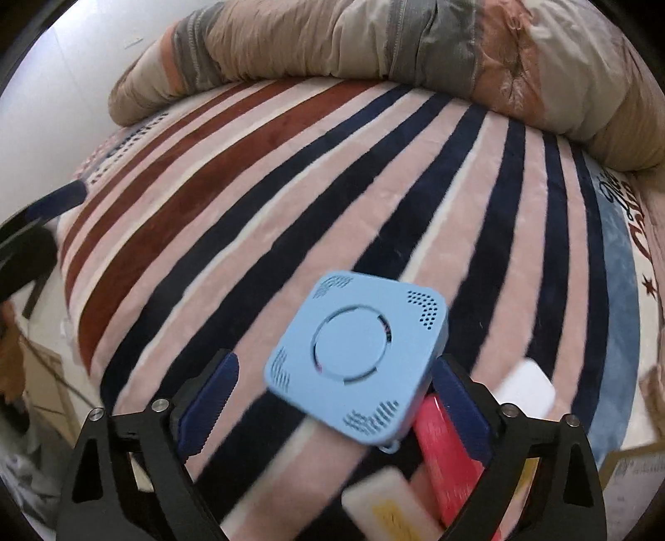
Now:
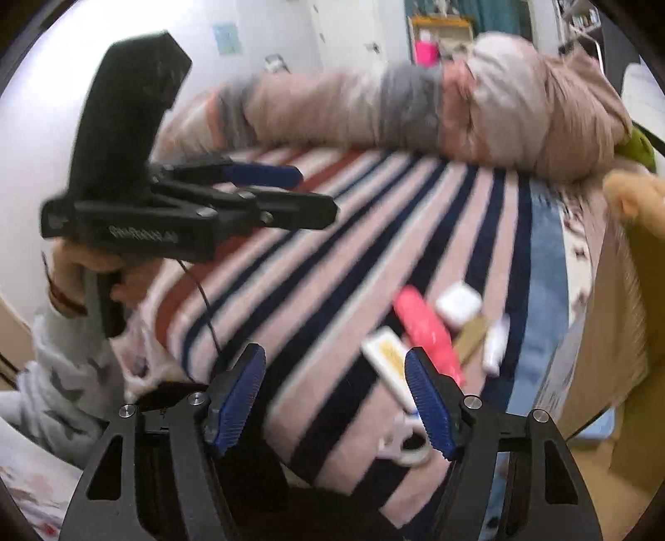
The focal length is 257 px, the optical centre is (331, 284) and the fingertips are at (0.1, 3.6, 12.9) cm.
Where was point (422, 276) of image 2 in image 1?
[471, 330]
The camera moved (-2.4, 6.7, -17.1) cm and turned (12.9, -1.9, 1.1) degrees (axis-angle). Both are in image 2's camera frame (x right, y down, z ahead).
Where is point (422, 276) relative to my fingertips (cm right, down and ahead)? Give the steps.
Same point in image 1: (471, 330)
Lens distortion: large, but it mostly cancels out here
Corrected for the turn = (471, 330) rotated by (-12.9, 1.9, -1.1) degrees = (494, 392)
Disparity in y = 392 − 276 = 116 px
Pixels from centre = 392 − 284 = 108 px
Depth = (focal length × move down − pixels from centre × move ahead) / disparity = (257 × 6.7 − 108 × (-17.1)) / 116 = (1721.9 − (-1846.8)) / 116 = 3568.7 / 116 = 30.8 cm
Right of the camera ≈ 11.4 cm
Down from the camera ≈ -1.0 cm
Offset = (right, down, depth) − fingertips = (11.4, -1.0, 30.8) − (0.1, 3.6, 12.9) = (11.3, -4.6, 17.9) cm
If I closed now, would that point be between the fingertips? no
